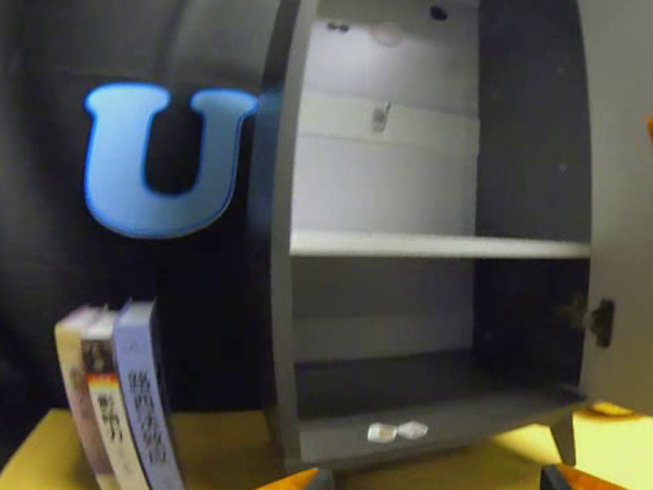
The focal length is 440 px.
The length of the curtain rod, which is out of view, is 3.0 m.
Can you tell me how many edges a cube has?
A cube has twelve edges.

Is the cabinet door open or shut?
The cabinet door is open.

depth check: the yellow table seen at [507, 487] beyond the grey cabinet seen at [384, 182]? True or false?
false

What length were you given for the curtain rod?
3.0 m.

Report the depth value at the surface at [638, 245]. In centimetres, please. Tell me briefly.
Maybe 37.0 cm.

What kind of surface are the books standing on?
A yellowish tabletop.

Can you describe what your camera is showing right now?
I see a tilted view of an open grey cabinet with a shelf inside, next to a few upright books and a blue letter U against a dark backdrop.

